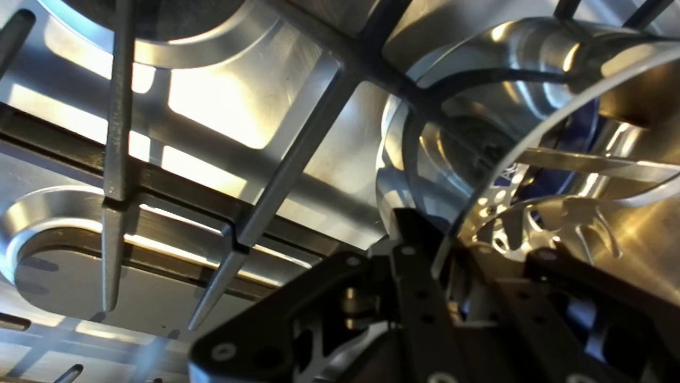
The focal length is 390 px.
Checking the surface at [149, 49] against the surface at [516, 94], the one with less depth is the surface at [516, 94].
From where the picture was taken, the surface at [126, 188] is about 209 mm away.
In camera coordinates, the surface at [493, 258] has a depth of 125 mm.
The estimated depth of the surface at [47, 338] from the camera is 340 mm.
